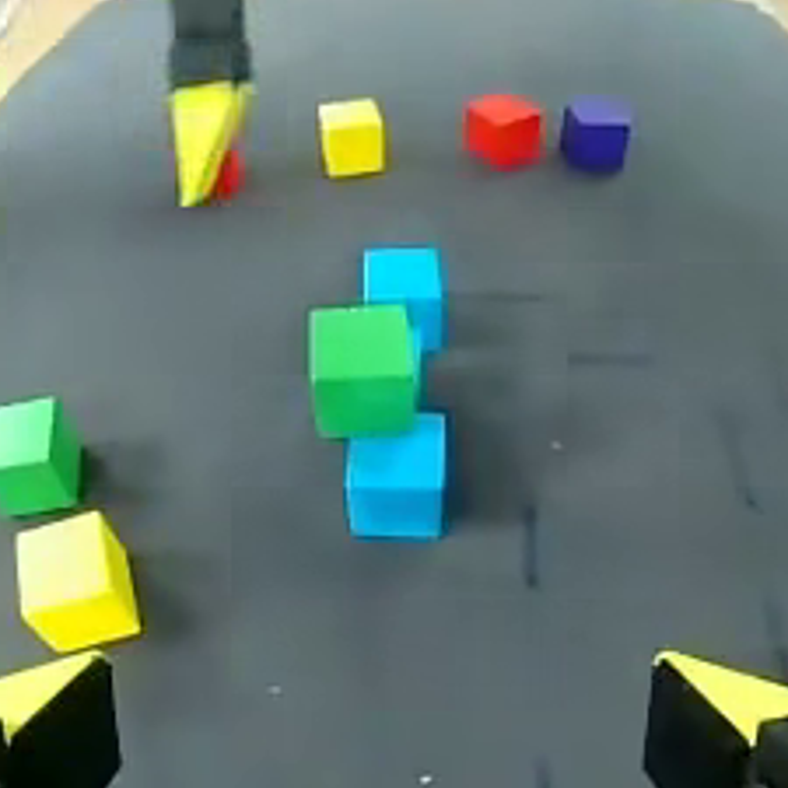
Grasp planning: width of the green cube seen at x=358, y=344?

Approximately 3.1 cm.

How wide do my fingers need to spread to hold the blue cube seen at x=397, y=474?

Approximately 3.0 cm.

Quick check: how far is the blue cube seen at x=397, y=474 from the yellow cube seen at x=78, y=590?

Approximately 10.3 cm.

